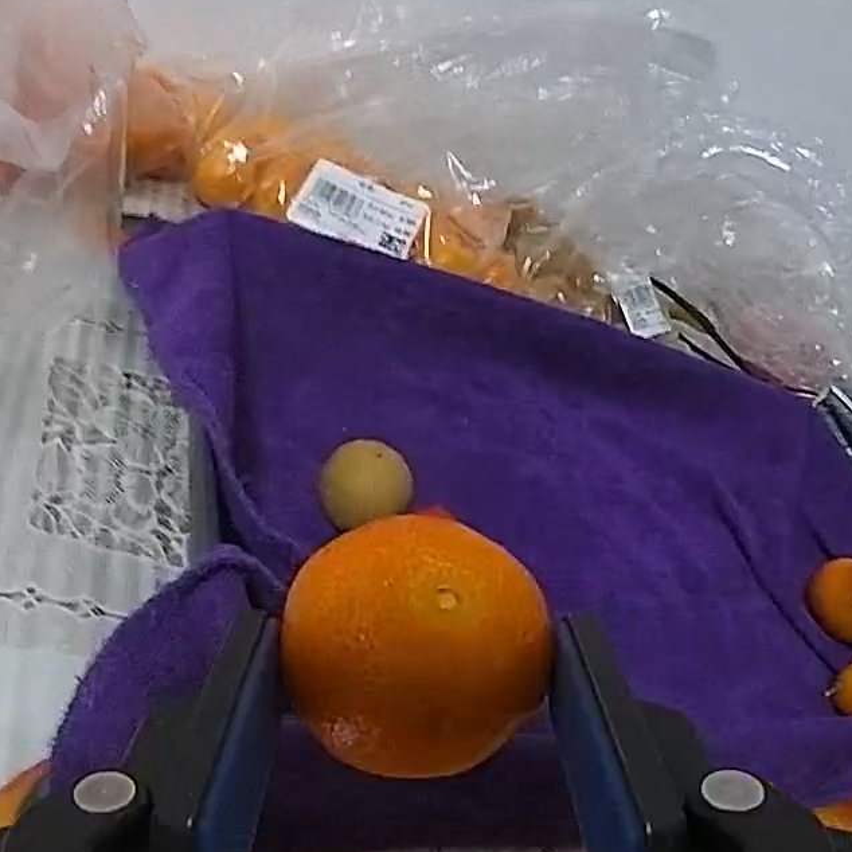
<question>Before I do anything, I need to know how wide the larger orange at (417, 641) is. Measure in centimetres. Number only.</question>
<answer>3.9</answer>
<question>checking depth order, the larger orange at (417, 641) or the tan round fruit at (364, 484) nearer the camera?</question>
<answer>larger orange</answer>
